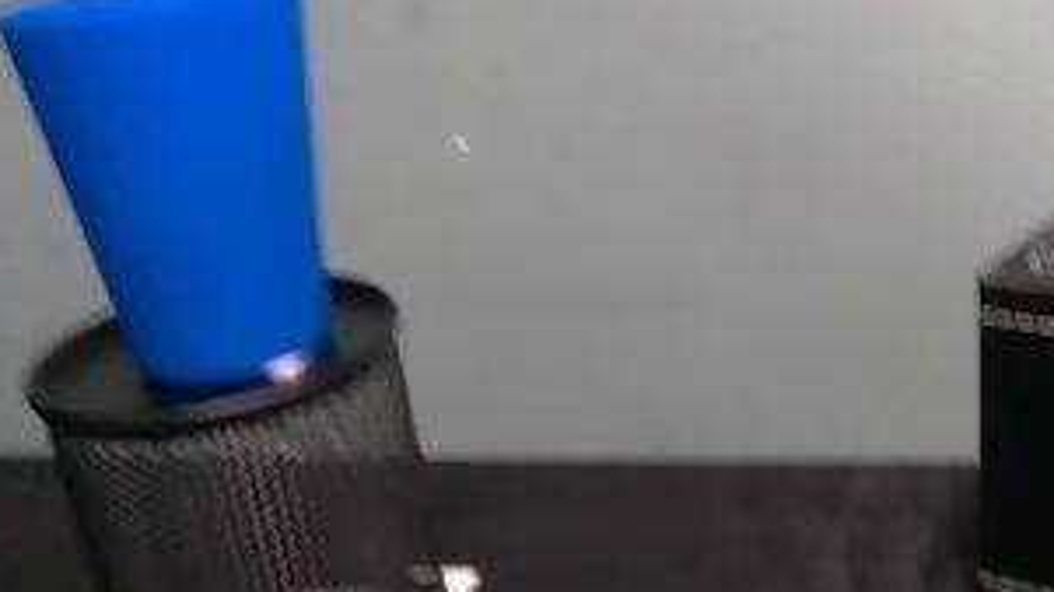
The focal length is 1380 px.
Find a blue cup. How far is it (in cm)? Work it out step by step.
Position in the image: (159, 82)
Edge pixels: (73, 193), (313, 171)
Size in the image = sqrt((313 - 73)^2 + (193 - 171)^2) = 241 px
Physical size: about 4.9 cm
Depth = focal length * physical size / size in the image = 1380 * 4.9 / 241 = 28.1 cm
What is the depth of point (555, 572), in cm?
39.7
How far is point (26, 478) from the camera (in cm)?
48.6
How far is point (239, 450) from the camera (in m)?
0.287
